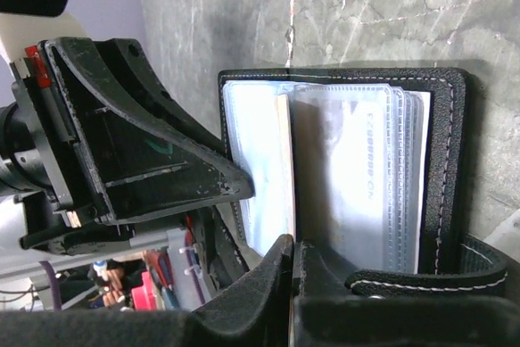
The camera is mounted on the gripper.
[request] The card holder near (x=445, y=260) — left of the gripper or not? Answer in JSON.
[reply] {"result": false}
